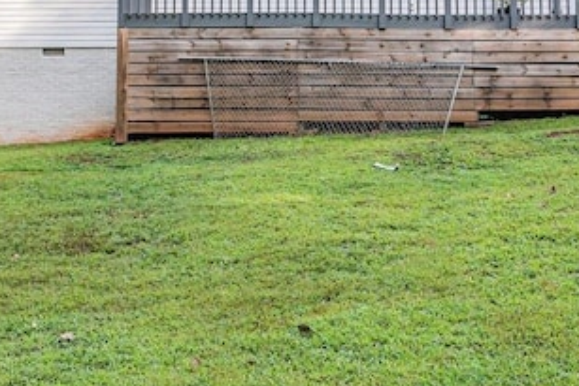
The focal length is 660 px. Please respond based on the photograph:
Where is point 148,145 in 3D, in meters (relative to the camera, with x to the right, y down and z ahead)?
(-1.79, -0.60, 8.15)

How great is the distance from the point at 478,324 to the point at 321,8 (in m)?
7.21

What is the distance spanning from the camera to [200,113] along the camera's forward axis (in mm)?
8510

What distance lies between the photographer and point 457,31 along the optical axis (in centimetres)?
892

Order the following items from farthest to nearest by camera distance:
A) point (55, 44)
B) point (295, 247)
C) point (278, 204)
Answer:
point (55, 44) → point (278, 204) → point (295, 247)

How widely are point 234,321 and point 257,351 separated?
1.16 ft

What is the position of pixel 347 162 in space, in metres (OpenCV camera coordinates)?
(0.57, -0.32, 6.73)

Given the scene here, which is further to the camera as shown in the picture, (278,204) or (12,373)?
(278,204)

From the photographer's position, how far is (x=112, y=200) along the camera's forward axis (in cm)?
580

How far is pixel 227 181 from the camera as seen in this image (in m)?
6.19

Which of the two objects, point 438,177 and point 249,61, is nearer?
point 438,177

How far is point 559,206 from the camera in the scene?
512cm

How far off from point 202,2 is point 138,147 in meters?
2.40

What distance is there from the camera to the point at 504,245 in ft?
14.3

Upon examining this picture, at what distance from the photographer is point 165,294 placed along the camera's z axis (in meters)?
3.78

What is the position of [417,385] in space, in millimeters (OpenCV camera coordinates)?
(504, 761, 2826)

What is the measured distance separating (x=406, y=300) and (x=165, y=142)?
5328 mm

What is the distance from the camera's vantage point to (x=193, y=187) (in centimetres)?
605

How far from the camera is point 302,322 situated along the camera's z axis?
11.1ft

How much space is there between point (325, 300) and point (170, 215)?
2009 mm

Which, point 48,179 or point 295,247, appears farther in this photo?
point 48,179

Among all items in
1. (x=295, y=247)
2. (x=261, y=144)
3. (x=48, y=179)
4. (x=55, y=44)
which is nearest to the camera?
(x=295, y=247)

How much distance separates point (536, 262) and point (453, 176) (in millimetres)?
2176
